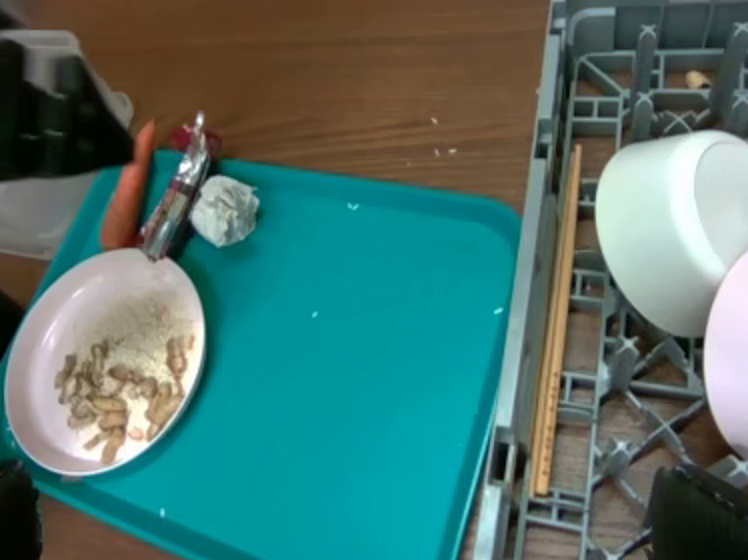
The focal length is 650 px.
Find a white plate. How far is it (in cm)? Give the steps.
Position in the image: (117, 279)
Edges: (70, 474), (140, 253)
Apparent size = √((140 − 70)² + (474 − 253)²) = 232 px
Actual size ≈ 18.3 cm
Distance = focal length × actual size / apparent size = 650 × 18.3 / 232 = 51.3 cm
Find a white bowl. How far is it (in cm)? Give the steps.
Position in the image: (695, 203)
Edges: (618, 153), (731, 264)
Apparent size = √((731 − 618)² + (264 − 153)²) = 158 px
Actual size ≈ 8.4 cm
Distance = focal length × actual size / apparent size = 650 × 8.4 / 158 = 34.6 cm
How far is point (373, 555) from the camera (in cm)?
41.3
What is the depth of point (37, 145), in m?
0.34
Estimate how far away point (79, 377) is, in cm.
52.9
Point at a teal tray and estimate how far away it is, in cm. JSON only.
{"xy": [303, 485], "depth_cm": 44.6}
